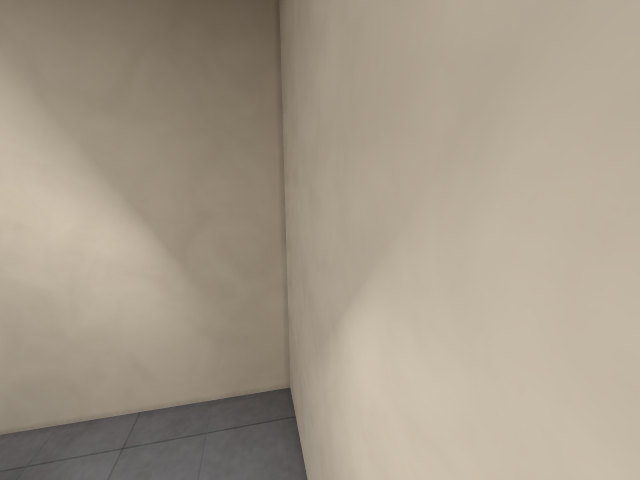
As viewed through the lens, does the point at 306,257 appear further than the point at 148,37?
No

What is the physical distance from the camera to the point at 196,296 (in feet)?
6.664

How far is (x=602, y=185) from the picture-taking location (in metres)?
0.188

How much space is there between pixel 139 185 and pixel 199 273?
2.211 feet

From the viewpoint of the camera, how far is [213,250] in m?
1.995

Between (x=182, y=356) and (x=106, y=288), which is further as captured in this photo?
(x=182, y=356)

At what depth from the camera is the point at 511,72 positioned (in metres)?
0.248

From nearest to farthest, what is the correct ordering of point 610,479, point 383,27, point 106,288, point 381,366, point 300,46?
1. point 610,479
2. point 383,27
3. point 381,366
4. point 300,46
5. point 106,288

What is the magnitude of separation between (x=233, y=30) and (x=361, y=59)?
1627 mm

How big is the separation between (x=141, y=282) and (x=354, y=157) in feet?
6.143

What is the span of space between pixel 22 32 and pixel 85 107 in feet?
1.424

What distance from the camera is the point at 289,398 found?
2.229 m

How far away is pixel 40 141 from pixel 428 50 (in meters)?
2.193

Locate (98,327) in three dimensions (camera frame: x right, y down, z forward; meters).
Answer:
(-1.476, 0.583, 1.926)

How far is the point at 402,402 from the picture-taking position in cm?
47.3

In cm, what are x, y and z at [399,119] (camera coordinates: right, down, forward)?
(12.0, -18.2, 43.7)

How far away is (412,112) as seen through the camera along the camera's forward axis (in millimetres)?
401

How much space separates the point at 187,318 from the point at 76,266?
2.453 ft

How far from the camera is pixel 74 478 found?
1637 mm

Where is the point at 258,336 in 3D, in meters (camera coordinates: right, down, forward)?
(-0.467, 0.733, 2.196)

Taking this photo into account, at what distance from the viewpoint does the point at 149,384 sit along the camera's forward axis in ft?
6.825

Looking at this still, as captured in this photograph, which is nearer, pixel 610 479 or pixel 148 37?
pixel 610 479

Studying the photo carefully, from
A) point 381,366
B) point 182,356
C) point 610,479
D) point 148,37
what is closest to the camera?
point 610,479
